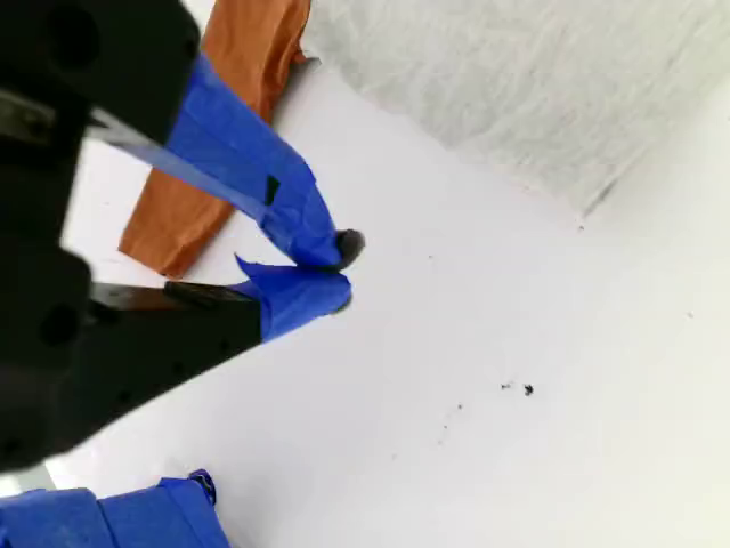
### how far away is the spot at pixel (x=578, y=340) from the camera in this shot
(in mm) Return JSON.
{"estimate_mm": 233}

